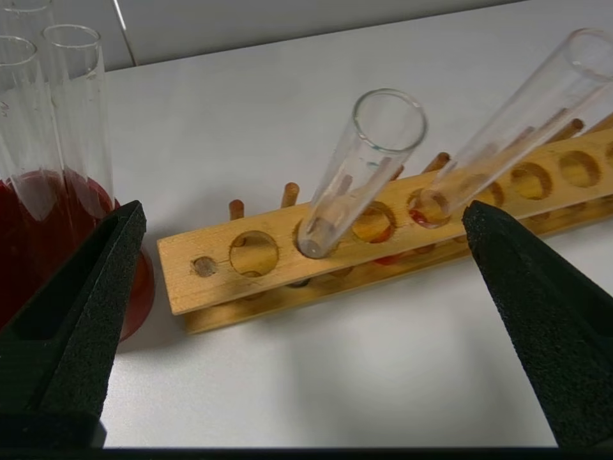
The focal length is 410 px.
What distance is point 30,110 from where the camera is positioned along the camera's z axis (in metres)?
0.130

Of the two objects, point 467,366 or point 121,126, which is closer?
point 467,366

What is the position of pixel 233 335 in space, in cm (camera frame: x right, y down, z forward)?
(-4.6, 6.6, 25.7)

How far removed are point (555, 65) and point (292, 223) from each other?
11.4cm

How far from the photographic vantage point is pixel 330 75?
34.0cm

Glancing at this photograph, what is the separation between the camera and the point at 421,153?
1.059 feet

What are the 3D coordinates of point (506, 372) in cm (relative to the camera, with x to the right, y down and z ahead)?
(12.6, 9.0, 27.1)

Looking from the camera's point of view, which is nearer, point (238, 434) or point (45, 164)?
point (45, 164)

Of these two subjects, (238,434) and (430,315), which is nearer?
(238,434)

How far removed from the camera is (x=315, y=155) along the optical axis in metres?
0.311

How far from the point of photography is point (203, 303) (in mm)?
176

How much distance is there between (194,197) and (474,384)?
220mm

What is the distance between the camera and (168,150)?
0.975ft

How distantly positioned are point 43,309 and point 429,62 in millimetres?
358

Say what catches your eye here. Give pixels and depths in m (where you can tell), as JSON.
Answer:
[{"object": "blue tube", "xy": [362, 163], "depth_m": 0.114}, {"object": "clear test tube", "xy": [529, 112]}]

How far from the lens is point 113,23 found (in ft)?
0.923

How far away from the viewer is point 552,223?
30.1 centimetres

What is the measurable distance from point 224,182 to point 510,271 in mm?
224
